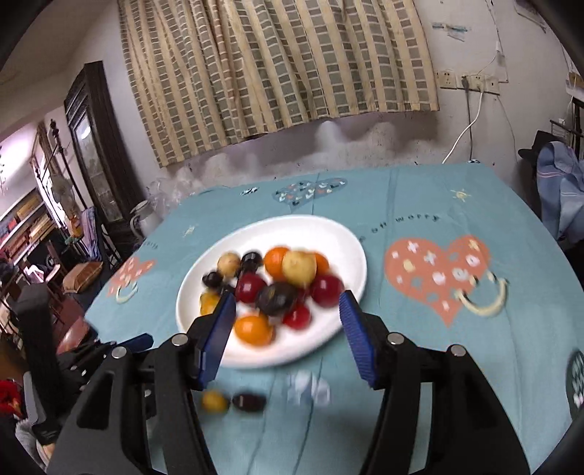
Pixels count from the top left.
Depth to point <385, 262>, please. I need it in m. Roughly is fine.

0.27

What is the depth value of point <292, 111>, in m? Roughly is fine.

0.78

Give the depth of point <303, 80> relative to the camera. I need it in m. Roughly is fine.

0.76

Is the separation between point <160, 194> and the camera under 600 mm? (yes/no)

No.

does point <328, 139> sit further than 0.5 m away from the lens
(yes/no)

Yes.

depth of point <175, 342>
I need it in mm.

70

